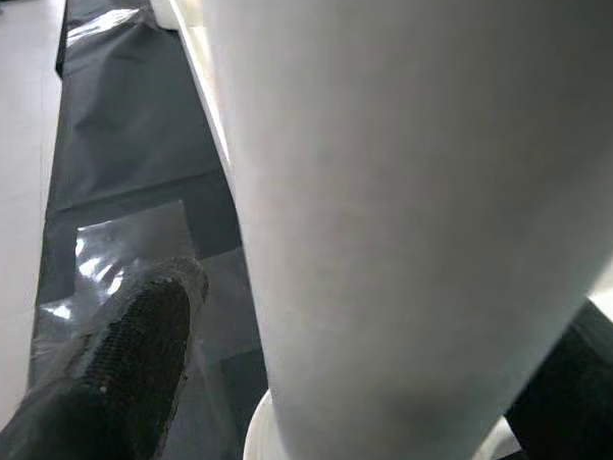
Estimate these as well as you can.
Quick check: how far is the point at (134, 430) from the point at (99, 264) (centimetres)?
22.6
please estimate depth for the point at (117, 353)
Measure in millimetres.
63
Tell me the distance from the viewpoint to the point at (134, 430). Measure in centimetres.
6.3
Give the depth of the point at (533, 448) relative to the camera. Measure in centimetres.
6.9
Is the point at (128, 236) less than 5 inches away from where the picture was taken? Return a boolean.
false
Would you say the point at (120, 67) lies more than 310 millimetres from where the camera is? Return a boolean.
true
